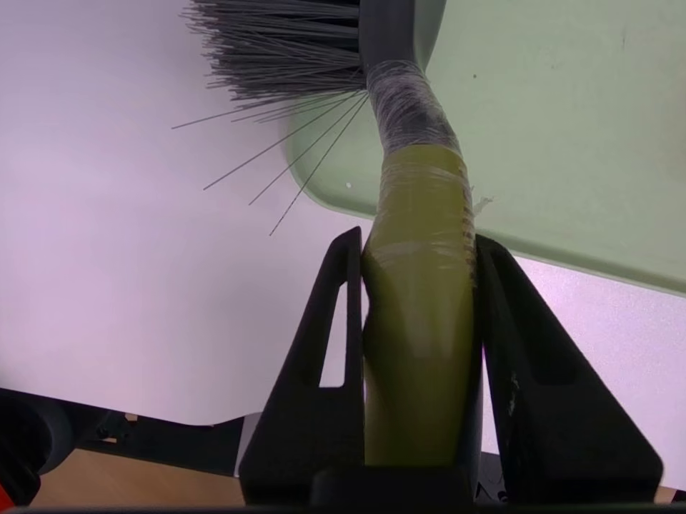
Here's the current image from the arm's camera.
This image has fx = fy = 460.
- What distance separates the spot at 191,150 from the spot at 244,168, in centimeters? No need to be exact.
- About 3 cm apart.
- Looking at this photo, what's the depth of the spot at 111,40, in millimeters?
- Roughly 249 mm from the viewpoint.
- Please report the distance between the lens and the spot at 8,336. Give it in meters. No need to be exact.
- Somewhere near 0.30 m.
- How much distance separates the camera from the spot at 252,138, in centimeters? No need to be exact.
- Looks like 26 cm.
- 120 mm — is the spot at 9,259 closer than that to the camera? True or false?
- false
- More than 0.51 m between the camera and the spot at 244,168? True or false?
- false
